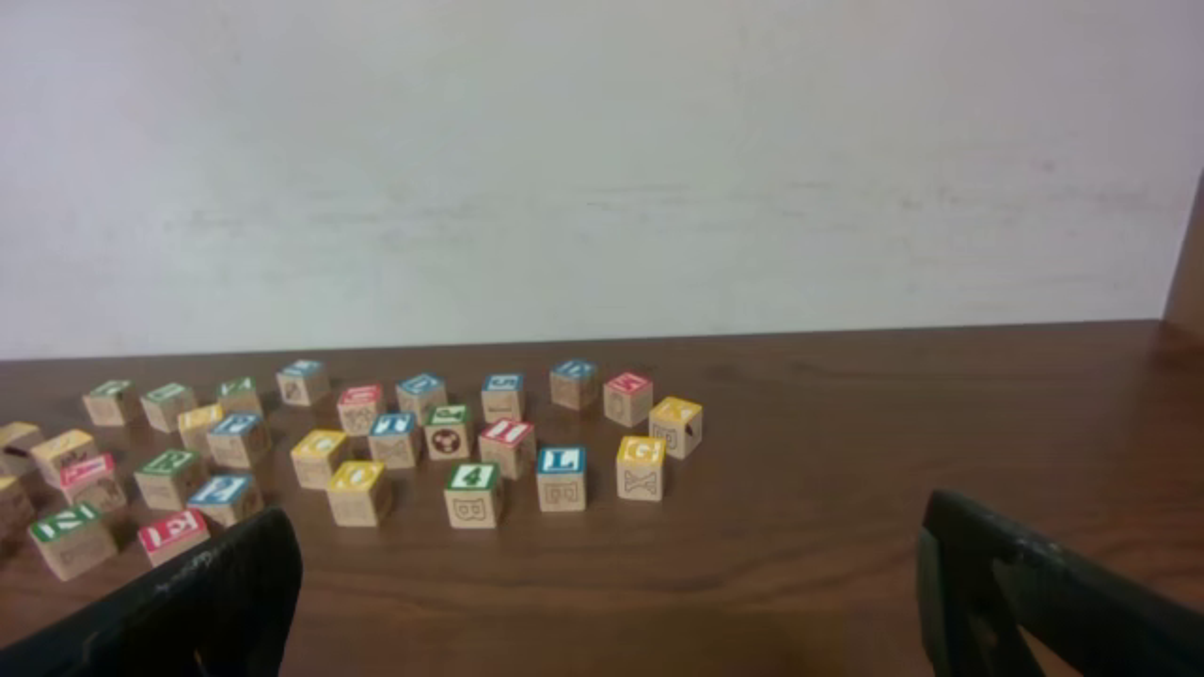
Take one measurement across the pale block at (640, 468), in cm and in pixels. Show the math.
Actual span ≈ 4.1 cm
Edge pixels: (639, 498), (642, 436)
Span in pixels = √((642 − 639)² + (498 − 436)²) = 62 px
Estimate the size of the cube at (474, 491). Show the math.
Actual span ≈ 4.0 cm
Edge pixels: (474, 463), (474, 527)
Span in pixels = 527 − 463 = 64 px
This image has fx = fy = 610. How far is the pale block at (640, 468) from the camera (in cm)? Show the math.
Distance from the camera = focal length × actual span / span in pixels = 610 × 4.1 / 62 = 40.3 cm
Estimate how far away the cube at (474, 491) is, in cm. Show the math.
Distance from the camera = focal length × actual span / span in pixels = 610 × 4.0 / 64 = 38.1 cm
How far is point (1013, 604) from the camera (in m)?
0.074
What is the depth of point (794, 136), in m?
0.567
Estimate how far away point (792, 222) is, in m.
0.599
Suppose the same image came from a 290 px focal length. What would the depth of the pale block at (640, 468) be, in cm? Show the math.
Distance from the camera = focal length × actual span / span in pixels = 290 × 4.1 / 62 = 19.2 cm
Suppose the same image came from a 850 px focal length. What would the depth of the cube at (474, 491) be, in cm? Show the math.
Distance from the camera = focal length × actual span / span in pixels = 850 × 4.0 / 64 = 53.1 cm
